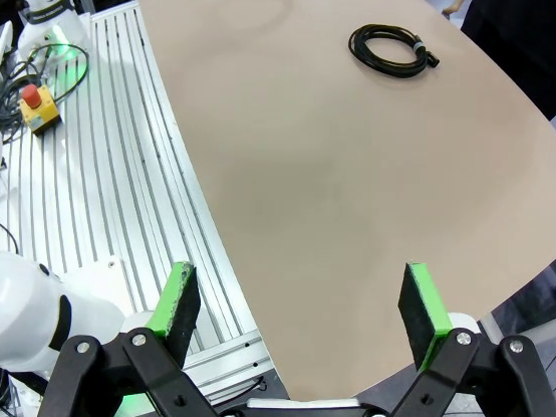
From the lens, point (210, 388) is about 45cm away.
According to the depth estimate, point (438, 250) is 39cm from the camera.
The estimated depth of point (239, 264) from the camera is 38cm.
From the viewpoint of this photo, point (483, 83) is 54cm away.
